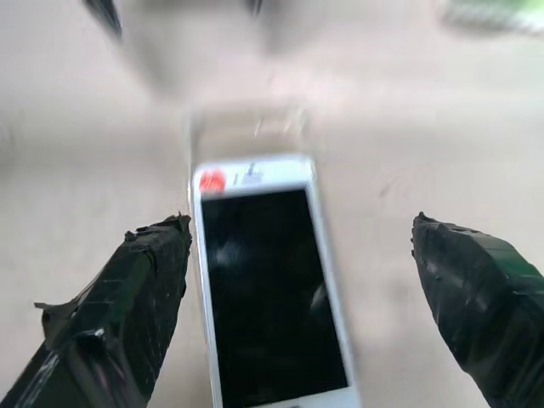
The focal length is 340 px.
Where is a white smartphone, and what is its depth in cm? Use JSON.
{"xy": [240, 214], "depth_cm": 15.0}
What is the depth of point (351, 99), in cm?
17.5
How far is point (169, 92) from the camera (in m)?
0.159
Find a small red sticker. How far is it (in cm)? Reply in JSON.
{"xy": [214, 180], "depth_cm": 15.2}
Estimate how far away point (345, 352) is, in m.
0.140
